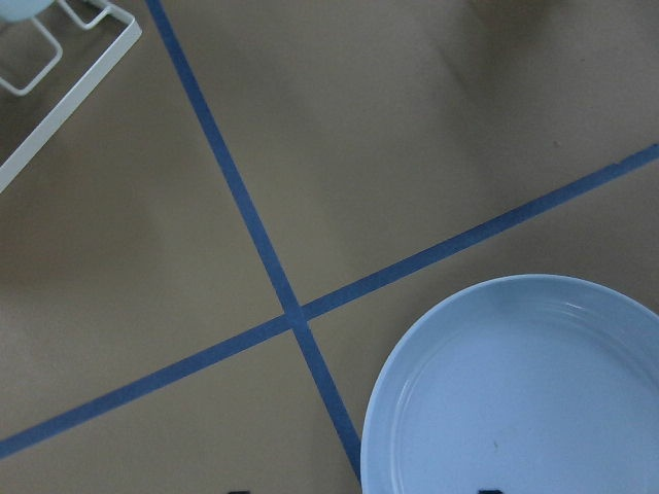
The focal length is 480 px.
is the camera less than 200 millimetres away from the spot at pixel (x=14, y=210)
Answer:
No.
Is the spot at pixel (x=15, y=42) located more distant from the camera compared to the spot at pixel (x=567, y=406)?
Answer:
Yes.
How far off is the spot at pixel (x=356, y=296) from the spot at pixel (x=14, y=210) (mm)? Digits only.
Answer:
233
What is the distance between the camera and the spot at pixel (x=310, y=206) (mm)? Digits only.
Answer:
313
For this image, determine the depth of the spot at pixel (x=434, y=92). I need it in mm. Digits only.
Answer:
334
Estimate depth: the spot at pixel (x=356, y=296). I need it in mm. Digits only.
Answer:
298
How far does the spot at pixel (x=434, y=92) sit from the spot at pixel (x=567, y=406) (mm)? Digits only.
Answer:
219
